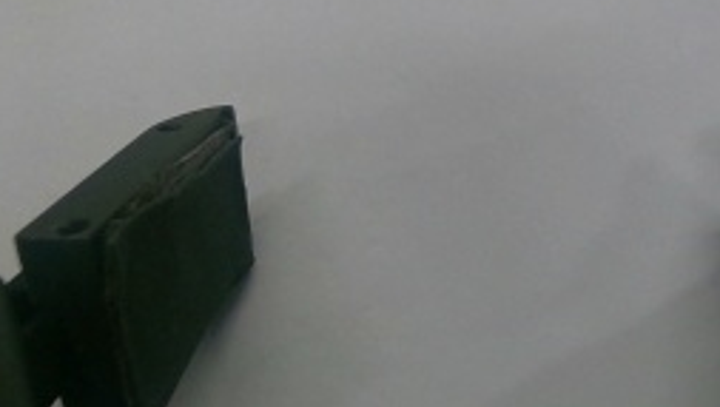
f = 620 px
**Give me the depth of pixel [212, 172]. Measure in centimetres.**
That's 8.0cm.

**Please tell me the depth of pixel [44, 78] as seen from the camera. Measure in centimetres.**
The depth is 13.1cm.

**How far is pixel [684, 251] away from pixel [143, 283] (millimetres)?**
approx 81mm

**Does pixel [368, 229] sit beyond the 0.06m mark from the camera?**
yes

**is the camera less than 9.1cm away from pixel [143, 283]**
yes

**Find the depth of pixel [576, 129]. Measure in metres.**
It's roughly 0.111m from the lens.

